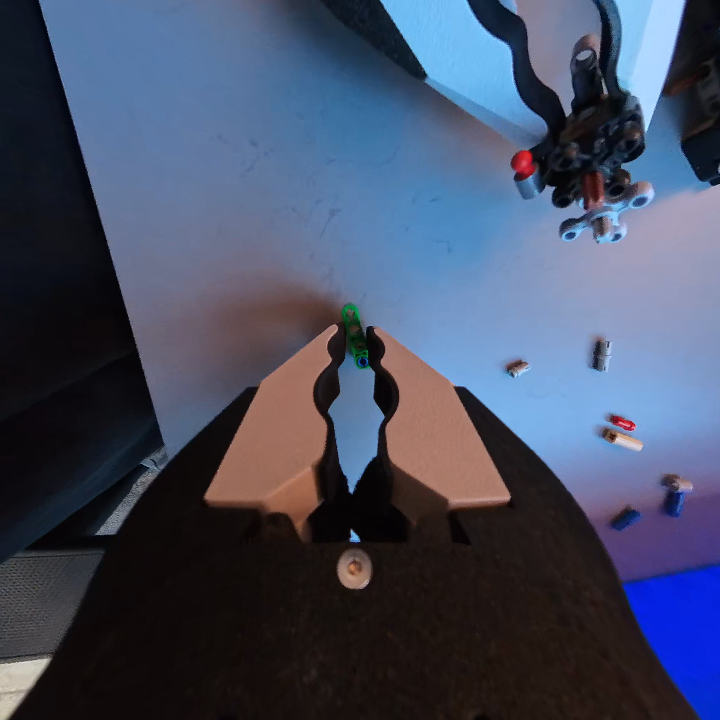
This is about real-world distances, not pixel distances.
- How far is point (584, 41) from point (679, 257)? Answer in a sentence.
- That's roughly 118 mm.
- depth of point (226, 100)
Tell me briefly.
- 138 mm, roughly.
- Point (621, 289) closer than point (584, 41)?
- No
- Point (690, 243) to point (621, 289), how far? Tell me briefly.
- Close to 39 mm.
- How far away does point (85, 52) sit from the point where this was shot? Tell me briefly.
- Depth: 133 mm.
